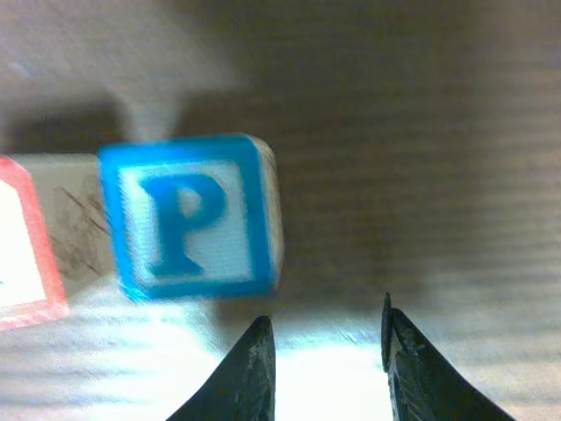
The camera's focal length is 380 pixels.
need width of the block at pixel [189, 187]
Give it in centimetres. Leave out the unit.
3.1
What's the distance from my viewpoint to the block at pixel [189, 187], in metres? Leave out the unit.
0.070
